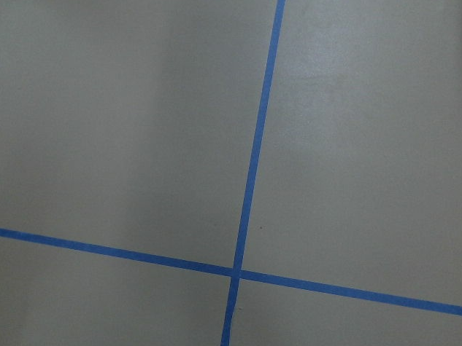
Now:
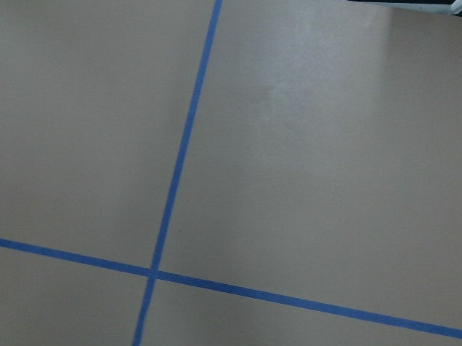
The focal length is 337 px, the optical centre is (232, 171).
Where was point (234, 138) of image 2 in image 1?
[310, 129]
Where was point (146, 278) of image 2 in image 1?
[229, 278]
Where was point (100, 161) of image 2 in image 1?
[172, 159]
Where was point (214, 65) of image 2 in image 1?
[284, 56]
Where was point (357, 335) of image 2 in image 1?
[455, 329]
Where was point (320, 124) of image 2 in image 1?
[399, 111]
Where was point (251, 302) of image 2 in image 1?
[341, 299]
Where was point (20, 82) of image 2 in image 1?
[84, 82]
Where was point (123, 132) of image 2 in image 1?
[195, 128]
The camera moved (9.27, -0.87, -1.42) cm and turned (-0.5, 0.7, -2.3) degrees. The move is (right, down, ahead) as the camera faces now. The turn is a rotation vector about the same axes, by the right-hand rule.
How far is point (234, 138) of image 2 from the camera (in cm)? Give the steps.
Match in image 1: (310, 129)
Lens distortion: small
With the camera's turn undone = (310, 129) rotated by (0.5, -0.7, 2.3) degrees = (307, 129)
Parallax in x = 307 - 234 = 73 px
Pixels from centre = 307 - 232 = 75 px
Depth = (focal length * move right - pixels from centre * move ahead) / parallax = (337 * 9.27 - 75 * (-1.42)) / 73 = (3123.99 - (-106.5)) / 73 = 3230.49 / 73 = 44.3 cm
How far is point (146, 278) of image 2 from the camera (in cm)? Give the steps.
Match in image 1: (229, 278)
Lens distortion: small
With the camera's turn undone = (229, 278) rotated by (0.5, -0.7, 2.3) degrees = (221, 275)
Parallax in x = 221 - 146 = 75 px
Pixels from centre = 221 - 232 = -11 px
Depth = (focal length * move right - pixels from centre * move ahead) / parallax = (337 * 9.27 - (-11) * (-1.42)) / 75 = (3123.99 - 15.62) / 75 = 3108.37 / 75 = 41.4 cm
